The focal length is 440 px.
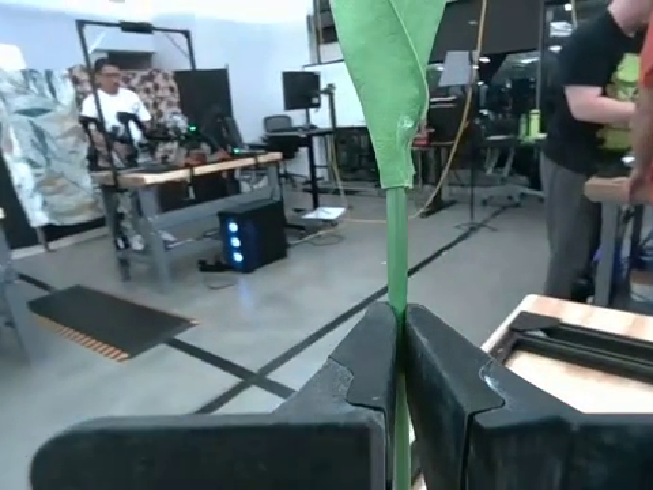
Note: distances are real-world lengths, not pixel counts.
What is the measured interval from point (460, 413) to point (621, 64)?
6.154ft

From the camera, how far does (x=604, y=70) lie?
1460mm

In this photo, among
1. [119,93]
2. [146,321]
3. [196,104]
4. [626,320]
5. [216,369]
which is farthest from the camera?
[196,104]

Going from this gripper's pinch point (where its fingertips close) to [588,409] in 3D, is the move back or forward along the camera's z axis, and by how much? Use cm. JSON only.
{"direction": "forward", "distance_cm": 36.2}

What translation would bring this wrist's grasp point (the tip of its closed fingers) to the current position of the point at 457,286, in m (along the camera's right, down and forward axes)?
(0.857, 0.256, 2.765)

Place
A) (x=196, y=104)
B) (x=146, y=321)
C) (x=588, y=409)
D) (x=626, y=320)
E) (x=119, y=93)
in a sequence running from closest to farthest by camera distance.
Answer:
(x=588, y=409)
(x=626, y=320)
(x=146, y=321)
(x=119, y=93)
(x=196, y=104)

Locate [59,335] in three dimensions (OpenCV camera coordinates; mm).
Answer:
(-1619, 551, 2775)

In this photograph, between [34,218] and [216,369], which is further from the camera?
[34,218]

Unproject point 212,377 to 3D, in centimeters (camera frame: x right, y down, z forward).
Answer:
(-54.3, 64.1, 215.9)

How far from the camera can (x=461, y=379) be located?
2.60 inches

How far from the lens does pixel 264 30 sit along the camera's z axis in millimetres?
5303

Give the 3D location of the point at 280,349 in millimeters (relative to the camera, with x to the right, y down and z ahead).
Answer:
(-236, 549, 2342)

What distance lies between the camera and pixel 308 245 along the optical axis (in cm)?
398.5

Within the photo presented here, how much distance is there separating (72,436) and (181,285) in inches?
138.38

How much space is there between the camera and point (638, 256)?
2.113 meters

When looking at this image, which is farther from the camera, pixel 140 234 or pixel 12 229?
pixel 12 229

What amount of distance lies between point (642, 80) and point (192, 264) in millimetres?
3353

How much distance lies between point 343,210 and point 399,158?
4.322 metres

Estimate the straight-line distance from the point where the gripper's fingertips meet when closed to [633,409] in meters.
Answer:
0.506

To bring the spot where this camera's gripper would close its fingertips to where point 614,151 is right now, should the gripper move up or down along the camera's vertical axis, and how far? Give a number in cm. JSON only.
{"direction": "up", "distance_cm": 38.3}

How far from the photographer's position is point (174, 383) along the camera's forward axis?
2.145 m

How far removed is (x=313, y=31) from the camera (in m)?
5.738

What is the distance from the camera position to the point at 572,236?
5.844 ft

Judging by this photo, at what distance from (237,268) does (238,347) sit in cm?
118.2

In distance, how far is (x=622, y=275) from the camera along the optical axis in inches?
74.78

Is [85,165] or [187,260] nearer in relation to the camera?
[187,260]

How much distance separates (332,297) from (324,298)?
0.055 meters
